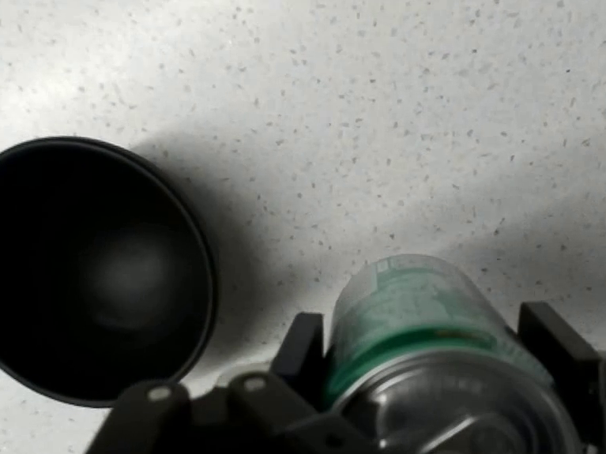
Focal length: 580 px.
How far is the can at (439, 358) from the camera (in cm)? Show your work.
Physical size ≈ 4.8 cm
Endpoints: (329, 354), (540, 363)
Apparent size = √((540 − 329)² + (363 − 354)²) = 211 px
Distance = focal length × physical size / apparent size = 580 × 4.8 / 211 = 13.2 cm
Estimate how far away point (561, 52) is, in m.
0.257
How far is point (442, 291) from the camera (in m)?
0.154
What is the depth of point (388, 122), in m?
0.273
